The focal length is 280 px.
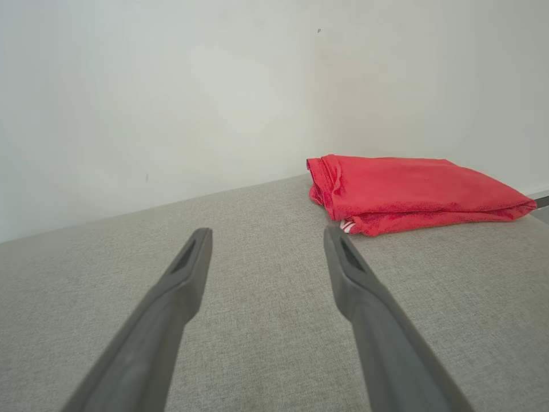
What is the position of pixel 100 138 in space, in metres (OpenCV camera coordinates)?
(-0.322, -0.125, 0.528)

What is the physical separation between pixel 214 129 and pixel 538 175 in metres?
0.83

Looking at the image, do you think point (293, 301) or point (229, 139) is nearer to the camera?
point (293, 301)

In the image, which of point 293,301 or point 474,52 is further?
point 474,52

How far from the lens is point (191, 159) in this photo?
570mm

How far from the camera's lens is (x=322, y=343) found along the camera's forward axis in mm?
189

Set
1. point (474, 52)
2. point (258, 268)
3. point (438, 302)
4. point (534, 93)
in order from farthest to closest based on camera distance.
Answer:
point (534, 93) > point (474, 52) > point (258, 268) > point (438, 302)

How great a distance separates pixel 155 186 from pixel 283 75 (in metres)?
0.33

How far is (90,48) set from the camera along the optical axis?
472mm

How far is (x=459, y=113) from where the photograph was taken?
0.61m

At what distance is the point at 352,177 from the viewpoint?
34.1 centimetres

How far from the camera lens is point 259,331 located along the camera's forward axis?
203 millimetres

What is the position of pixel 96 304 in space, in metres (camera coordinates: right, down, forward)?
(-0.162, 0.089, 0.249)

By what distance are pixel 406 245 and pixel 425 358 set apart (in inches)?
8.81

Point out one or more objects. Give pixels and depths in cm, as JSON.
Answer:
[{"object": "wall", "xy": [140, 85], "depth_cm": 50.5}]

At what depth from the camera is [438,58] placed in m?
0.56

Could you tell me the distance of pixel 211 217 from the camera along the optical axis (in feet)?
1.20

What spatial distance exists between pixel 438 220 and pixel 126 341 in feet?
0.98
